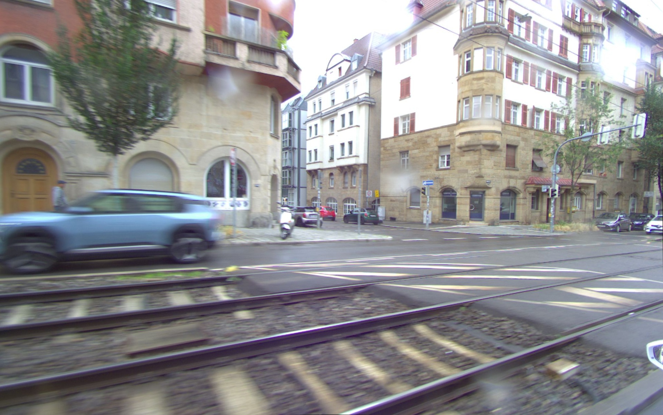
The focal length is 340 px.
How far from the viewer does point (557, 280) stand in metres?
6.74

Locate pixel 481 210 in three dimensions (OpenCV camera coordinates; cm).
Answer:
(1136, 2, 2611)

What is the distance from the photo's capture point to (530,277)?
6776 mm

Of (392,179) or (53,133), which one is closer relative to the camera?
(53,133)

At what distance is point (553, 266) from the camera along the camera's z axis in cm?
808

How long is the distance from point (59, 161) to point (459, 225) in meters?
22.2

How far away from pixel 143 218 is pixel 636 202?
51.6 metres

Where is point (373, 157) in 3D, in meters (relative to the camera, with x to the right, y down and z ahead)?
(4.44, -5.62, 37.82)

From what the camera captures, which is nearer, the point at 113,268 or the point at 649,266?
the point at 113,268

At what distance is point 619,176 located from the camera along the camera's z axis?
1474 inches

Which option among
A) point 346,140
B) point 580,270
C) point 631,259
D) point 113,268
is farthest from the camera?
point 346,140

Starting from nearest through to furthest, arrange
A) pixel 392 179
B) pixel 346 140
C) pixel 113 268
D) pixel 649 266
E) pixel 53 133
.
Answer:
pixel 113 268 < pixel 649 266 < pixel 53 133 < pixel 392 179 < pixel 346 140

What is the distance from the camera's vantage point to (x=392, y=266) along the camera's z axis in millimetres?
7369

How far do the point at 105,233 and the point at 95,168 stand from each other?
7.90 metres

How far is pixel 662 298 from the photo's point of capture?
18.3 ft

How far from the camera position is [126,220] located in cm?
694

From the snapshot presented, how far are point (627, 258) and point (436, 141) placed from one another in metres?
19.5

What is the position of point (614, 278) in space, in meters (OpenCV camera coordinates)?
(5.62, 1.32, 6.81)

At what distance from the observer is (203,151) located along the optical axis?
14.8 m

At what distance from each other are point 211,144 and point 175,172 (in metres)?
1.88

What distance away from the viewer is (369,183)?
32.2 meters

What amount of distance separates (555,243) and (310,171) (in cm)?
3626

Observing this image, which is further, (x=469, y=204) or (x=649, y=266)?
(x=469, y=204)
